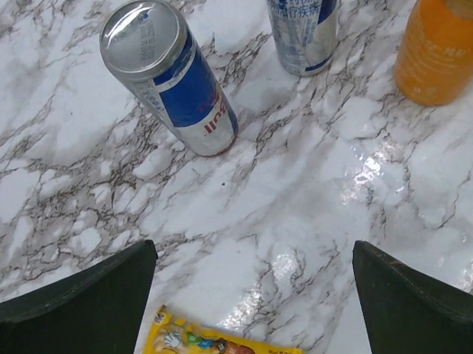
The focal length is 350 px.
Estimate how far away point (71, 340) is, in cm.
8.7
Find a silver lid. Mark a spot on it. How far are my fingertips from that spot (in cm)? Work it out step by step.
Where the fingertips would meet: at (252, 249), depth ≈ 14.9 cm
Silver lid: at (143, 34), depth ≈ 19.1 cm
Ahead = object depth - fingertip depth = 19.1 - 14.9 = 4.2 cm
Right of the fingertips ≈ -6.1 cm
Down from the fingertips ≈ -11.2 cm
Total distance = √(ahead² + right² + down²) = √(4.2² + (-6.1)² + (-11.2)²) = 13.4 cm
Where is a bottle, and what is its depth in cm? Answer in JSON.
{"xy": [459, 22], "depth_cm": 21.4}
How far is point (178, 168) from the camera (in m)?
0.322
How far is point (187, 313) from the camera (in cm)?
29.4
